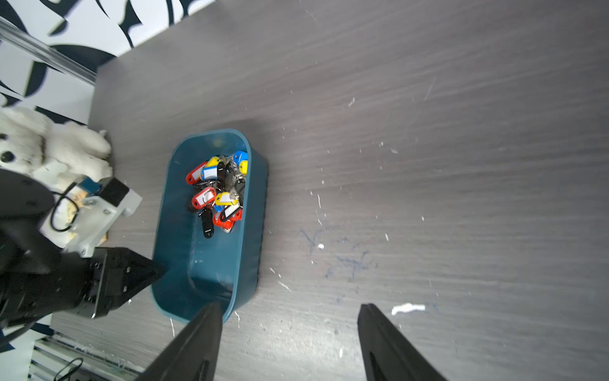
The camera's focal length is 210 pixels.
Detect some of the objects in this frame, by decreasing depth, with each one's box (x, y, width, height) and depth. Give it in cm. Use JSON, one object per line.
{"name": "plastic key tag", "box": [186, 161, 22, 24], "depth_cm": 35.5}
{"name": "plastic key tag", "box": [200, 208, 14, 31], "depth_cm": 35.1}
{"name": "blue plastic bin", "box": [152, 129, 116, 195], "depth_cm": 34.3}
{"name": "plastic key tag", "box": [213, 212, 22, 21], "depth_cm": 34.1}
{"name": "plastic key tag", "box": [200, 166, 18, 14], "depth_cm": 33.7}
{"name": "plastic key tag", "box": [192, 187, 25, 22], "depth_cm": 33.6}
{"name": "plastic key tag", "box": [233, 150, 15, 15], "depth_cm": 33.5}
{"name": "plastic key tag", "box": [234, 180, 12, 26], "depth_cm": 33.3}
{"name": "plastic key tag", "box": [216, 161, 10, 30], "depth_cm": 33.2}
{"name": "plastic key tag", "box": [215, 192, 24, 14], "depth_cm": 33.1}
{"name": "plastic key tag", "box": [220, 203, 21, 19], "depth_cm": 33.0}

